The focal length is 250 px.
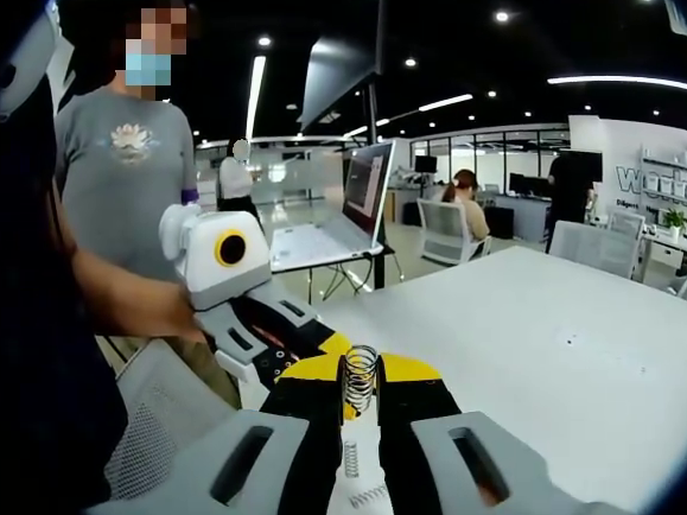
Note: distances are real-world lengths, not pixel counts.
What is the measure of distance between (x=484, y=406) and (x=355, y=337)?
0.29 meters

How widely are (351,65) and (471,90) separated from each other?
4655mm

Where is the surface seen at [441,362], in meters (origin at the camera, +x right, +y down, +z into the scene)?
(0.174, 0.190, 0.398)

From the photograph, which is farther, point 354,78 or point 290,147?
point 290,147

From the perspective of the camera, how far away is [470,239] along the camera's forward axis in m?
1.90

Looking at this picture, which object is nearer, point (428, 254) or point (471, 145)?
point (428, 254)

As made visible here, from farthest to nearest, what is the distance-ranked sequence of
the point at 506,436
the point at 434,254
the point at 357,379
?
the point at 434,254
the point at 357,379
the point at 506,436

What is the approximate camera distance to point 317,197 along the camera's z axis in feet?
16.44

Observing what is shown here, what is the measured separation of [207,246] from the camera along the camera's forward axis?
0.509 feet

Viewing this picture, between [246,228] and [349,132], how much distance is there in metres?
5.14

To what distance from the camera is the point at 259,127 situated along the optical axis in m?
4.85

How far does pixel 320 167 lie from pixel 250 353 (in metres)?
5.16

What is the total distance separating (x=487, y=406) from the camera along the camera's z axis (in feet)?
0.92

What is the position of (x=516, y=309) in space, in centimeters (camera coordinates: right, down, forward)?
(43.6, 13.7, 51.9)

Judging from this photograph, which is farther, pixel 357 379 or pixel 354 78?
pixel 354 78

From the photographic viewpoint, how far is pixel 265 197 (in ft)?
16.29

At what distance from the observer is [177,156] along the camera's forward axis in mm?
456

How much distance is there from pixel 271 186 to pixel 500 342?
17.001 ft

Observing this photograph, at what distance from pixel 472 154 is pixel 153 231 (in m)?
6.15

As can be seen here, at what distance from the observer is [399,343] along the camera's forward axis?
46.9cm

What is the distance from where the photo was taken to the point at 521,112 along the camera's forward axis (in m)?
3.77

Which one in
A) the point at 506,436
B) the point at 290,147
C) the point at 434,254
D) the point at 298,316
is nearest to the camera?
the point at 506,436

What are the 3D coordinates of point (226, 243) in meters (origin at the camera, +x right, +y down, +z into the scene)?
(-0.084, -0.009, 0.166)
